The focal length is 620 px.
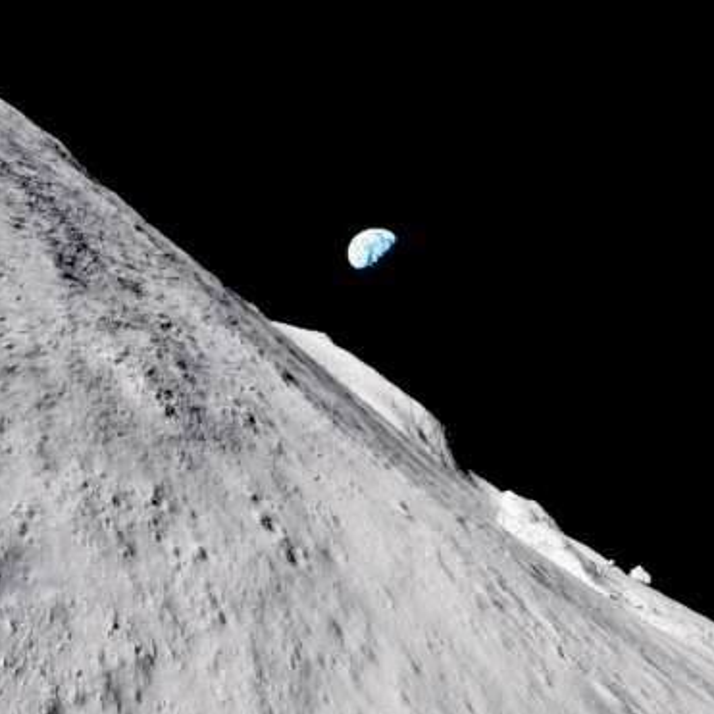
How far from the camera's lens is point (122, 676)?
8.99 m

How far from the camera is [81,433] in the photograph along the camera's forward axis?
13.6 m

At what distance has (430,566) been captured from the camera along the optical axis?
22.7m

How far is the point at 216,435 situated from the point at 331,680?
29.0ft

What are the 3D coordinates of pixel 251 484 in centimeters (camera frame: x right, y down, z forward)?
(-318, 360, 1814)

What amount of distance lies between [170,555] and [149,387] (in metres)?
7.99

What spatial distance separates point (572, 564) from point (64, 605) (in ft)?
213

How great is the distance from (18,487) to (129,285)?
2151 centimetres

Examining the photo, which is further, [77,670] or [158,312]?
[158,312]

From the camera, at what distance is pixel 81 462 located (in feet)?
41.5

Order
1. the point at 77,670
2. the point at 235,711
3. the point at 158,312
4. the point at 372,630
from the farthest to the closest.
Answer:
the point at 158,312
the point at 372,630
the point at 235,711
the point at 77,670

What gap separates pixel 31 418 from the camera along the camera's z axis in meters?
12.6

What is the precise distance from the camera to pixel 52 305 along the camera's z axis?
19.2 metres

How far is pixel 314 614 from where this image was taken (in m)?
14.3

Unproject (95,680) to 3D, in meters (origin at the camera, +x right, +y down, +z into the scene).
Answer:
(-3.64, 4.39, 8.58)

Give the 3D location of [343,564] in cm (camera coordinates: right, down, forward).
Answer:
(-52, 554, 1763)

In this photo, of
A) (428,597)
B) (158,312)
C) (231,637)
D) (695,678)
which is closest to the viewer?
(231,637)

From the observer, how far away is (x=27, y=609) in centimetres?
867

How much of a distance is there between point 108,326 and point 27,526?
12716mm

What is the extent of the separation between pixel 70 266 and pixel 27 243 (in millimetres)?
2149

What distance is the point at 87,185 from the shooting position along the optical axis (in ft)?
216

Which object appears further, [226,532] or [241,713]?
[226,532]

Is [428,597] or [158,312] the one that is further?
[158,312]
